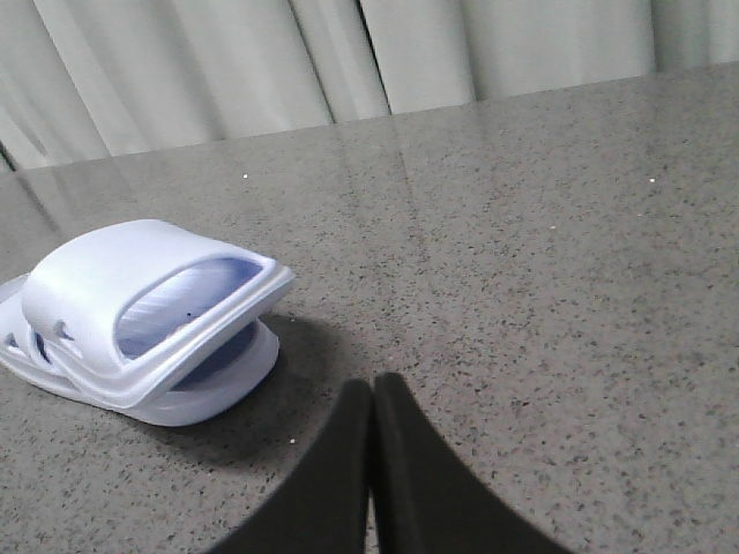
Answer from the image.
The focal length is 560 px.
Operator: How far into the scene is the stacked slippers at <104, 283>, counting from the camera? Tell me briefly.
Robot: In camera coordinates, the stacked slippers at <104, 283> has a depth of 25.1 cm.
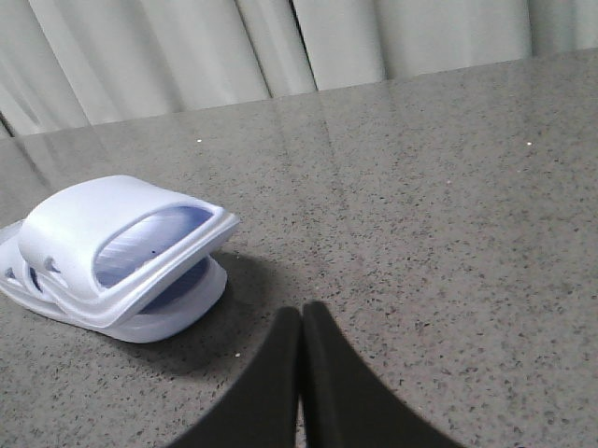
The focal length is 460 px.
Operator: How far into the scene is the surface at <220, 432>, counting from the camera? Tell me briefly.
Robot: In camera coordinates, the surface at <220, 432> has a depth of 6.5 cm.
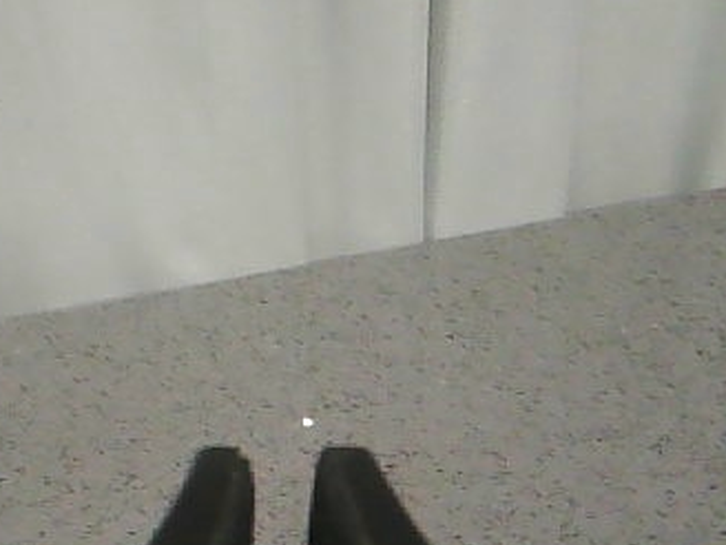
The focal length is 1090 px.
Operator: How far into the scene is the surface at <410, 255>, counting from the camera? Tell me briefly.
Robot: In camera coordinates, the surface at <410, 255> has a depth of 62.8 cm.
